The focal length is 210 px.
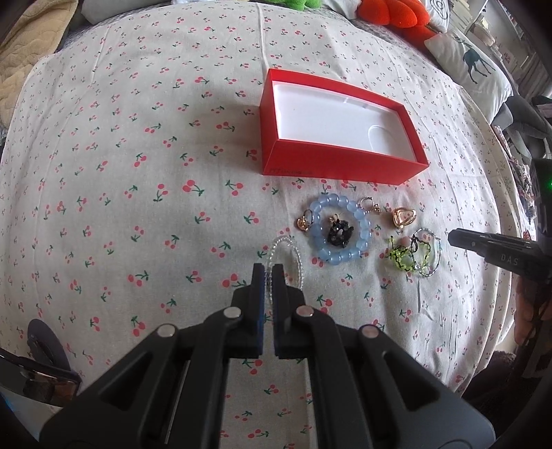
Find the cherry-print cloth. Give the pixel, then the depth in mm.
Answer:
(120,173), 165 mm

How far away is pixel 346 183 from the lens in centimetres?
21.4

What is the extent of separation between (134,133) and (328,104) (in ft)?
0.687

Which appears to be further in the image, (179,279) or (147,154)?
(147,154)

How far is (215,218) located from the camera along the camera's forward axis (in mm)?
170

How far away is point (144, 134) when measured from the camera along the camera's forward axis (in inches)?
7.23

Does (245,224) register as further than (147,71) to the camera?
No

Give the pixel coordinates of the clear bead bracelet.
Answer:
(288, 257)

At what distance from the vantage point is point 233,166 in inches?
7.49

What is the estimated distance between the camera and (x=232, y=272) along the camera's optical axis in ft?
0.531

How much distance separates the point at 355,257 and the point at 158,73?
328 millimetres

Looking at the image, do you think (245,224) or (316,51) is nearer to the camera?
(245,224)

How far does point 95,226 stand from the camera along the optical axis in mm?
148

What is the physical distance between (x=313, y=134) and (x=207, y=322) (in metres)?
0.173

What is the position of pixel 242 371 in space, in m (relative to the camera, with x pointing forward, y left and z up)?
(0.134, 0.019, -0.120)

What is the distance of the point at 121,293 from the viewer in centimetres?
13.7

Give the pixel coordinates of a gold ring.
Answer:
(404, 218)

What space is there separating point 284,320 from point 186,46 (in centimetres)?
36.8

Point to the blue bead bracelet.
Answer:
(363,235)

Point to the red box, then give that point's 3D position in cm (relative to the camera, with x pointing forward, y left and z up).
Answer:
(340, 166), at (18.6, -6.8, 4.8)

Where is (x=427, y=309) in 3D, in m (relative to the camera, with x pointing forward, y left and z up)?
(0.172, -0.182, -0.103)

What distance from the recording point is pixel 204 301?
0.151 meters
